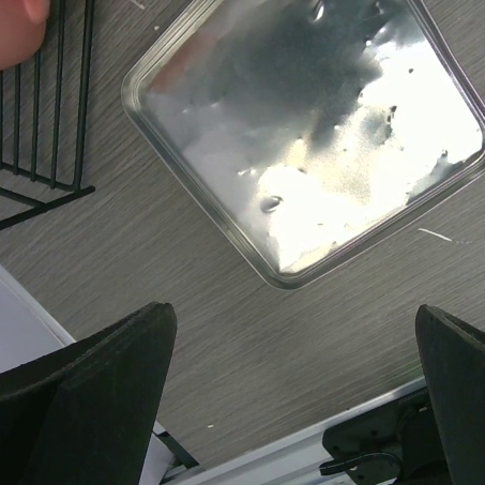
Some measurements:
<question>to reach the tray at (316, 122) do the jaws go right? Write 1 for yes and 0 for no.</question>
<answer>1</answer>
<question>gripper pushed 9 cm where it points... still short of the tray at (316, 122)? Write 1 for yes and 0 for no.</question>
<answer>1</answer>
